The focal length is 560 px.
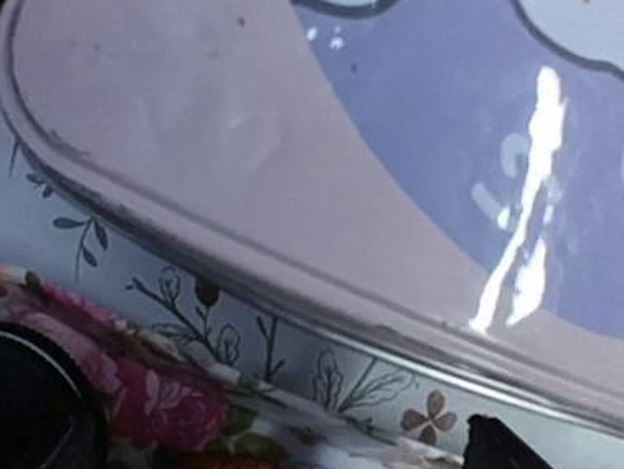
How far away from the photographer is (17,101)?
0.06 metres

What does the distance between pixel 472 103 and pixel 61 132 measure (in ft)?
0.18

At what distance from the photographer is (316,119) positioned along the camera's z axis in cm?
6.8

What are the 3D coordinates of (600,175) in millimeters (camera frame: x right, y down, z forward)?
(44, -8, 77)

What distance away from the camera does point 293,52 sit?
68 millimetres

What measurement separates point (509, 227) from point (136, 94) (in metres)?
0.05

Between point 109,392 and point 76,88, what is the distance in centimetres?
8.3

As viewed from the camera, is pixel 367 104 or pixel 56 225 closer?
pixel 367 104

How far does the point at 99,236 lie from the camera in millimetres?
128

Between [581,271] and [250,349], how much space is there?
80mm

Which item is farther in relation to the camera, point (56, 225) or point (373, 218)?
point (56, 225)

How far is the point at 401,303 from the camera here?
0.230 feet

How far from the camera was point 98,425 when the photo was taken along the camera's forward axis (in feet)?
0.36

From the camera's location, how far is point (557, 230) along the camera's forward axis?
2.99 inches

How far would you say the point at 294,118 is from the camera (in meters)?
0.07

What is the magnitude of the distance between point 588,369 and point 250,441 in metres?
0.08

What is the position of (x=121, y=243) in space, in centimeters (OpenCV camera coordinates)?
(-4.5, 0.3, 12.9)

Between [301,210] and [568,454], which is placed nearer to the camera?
[301,210]

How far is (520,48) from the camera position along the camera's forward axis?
0.08 meters

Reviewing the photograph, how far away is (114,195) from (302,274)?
0.02 metres

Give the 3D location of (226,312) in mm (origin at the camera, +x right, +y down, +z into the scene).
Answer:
(-20, 19, 131)
